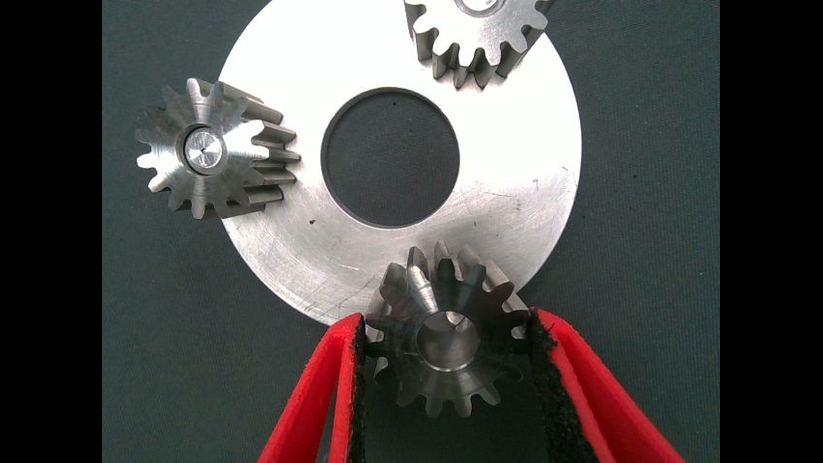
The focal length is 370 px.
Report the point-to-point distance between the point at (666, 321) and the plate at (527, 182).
8.1 centimetres
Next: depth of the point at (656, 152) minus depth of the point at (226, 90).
3.0 centimetres
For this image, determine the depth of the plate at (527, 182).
13.2 centimetres
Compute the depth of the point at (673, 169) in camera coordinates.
13.6 centimetres
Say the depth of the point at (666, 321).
14.5 centimetres
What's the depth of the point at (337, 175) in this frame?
14.0 centimetres
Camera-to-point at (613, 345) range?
14.7 centimetres
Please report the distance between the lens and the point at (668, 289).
14.3 centimetres
